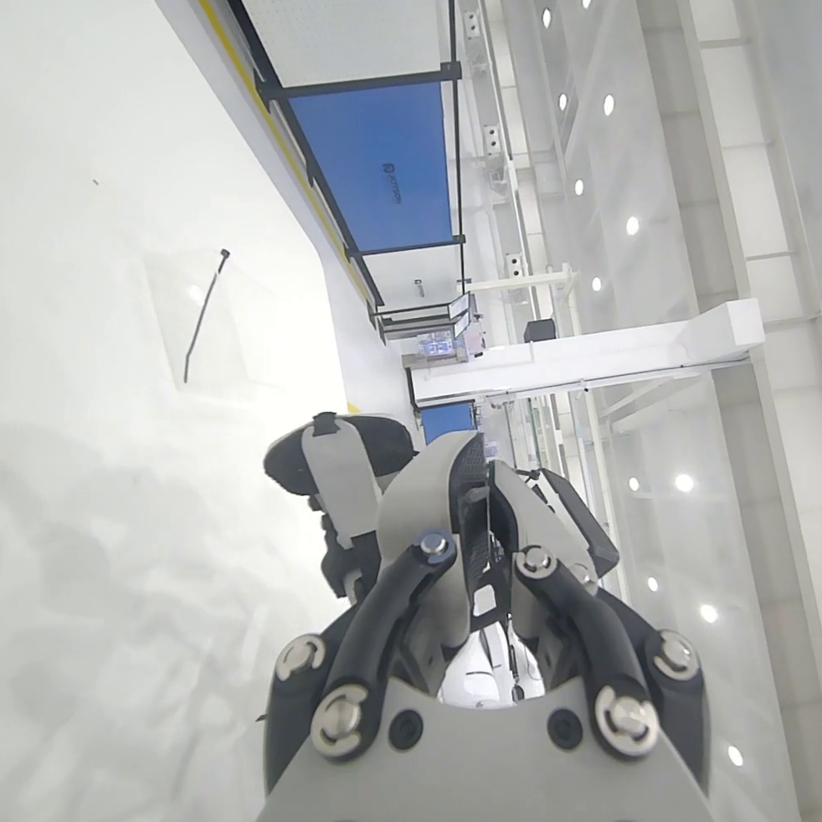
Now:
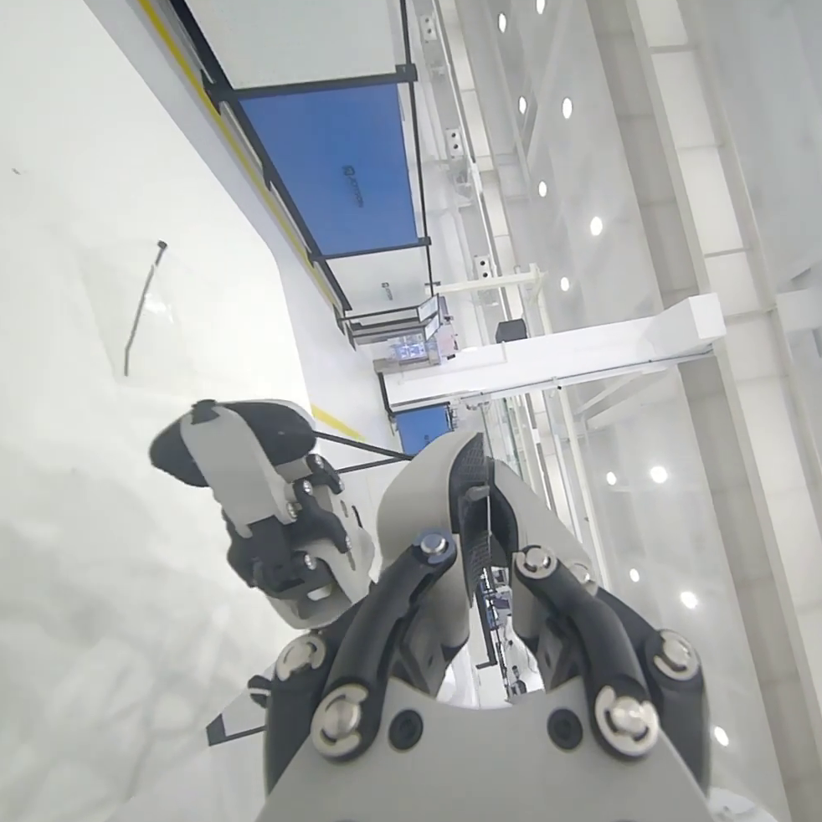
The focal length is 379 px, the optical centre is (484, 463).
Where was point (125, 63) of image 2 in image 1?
[189, 67]
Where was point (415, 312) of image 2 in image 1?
[446, 309]
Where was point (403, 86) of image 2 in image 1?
[447, 84]
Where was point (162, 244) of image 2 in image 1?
[225, 252]
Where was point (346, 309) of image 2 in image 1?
[379, 304]
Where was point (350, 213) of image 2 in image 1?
[387, 209]
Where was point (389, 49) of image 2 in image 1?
[435, 46]
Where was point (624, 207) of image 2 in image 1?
[664, 207]
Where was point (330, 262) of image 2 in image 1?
[366, 258]
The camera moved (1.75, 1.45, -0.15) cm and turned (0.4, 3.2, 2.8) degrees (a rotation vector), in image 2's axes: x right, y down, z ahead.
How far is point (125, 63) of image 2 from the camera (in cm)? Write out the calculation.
Same point in image 1: (189, 67)
Lens distortion: too large to triangulate
Estimated depth ≈ 31.6 cm
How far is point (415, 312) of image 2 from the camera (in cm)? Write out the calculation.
Same point in image 1: (446, 309)
Lens distortion: small
With the camera's turn undone = (446, 309) rotated by (-0.4, -3.2, -2.8) degrees = (417, 313)
Disparity in x = 417 - 415 = 2 px, too small to triangulate
Estimated depth ≈ 361.8 cm
